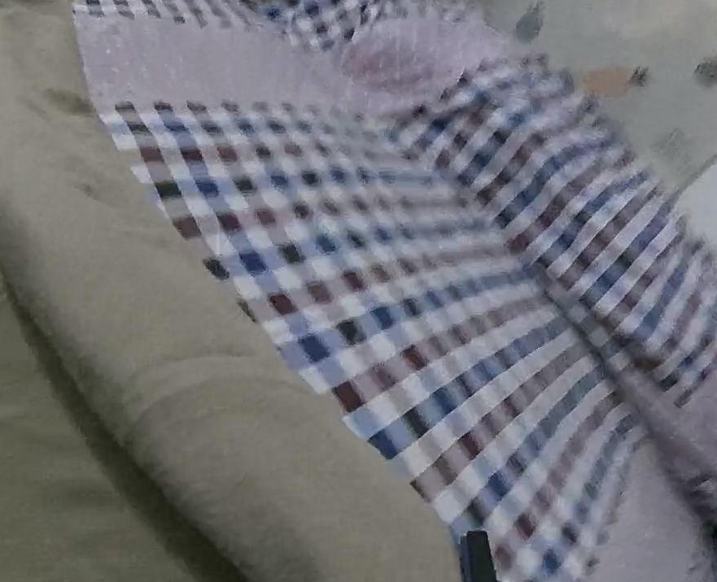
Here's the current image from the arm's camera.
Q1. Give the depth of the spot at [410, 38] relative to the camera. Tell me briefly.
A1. It's roughly 33.4 inches from the lens.

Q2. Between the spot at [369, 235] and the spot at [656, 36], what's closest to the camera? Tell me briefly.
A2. I'd say the spot at [369, 235].

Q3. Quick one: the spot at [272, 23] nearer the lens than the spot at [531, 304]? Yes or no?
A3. No.

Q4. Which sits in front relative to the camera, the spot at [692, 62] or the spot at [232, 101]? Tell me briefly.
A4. Going with the spot at [232, 101].

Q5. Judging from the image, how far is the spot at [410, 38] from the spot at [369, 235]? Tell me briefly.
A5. They're about 19.1 inches apart.

